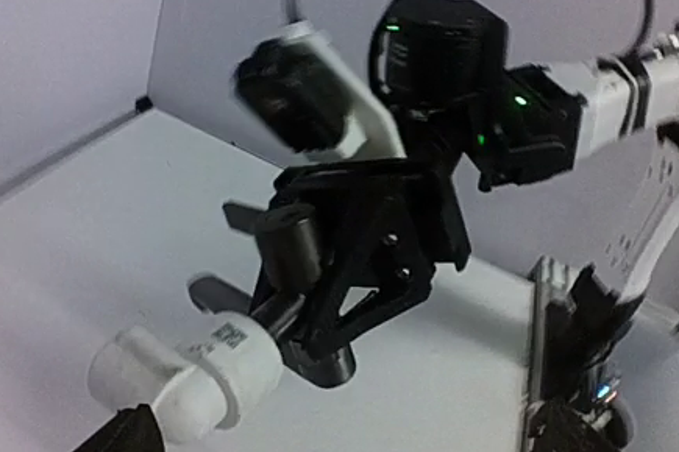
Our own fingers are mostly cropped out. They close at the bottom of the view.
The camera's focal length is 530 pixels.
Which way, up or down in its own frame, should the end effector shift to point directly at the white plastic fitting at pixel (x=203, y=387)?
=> Down
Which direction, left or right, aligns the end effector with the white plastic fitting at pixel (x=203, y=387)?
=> Left
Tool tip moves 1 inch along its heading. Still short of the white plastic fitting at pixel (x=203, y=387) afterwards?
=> Yes
